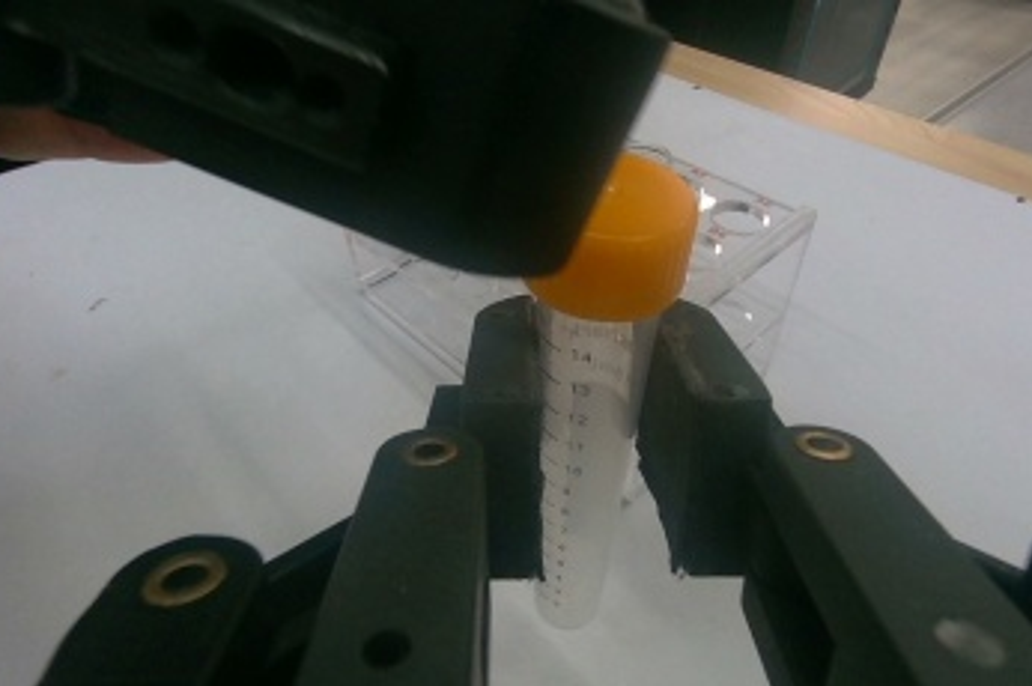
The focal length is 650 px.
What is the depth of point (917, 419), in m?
0.229
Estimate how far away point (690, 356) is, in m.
0.082
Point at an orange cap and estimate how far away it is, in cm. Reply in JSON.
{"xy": [624, 237], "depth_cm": 6.1}
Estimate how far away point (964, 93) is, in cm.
203.5
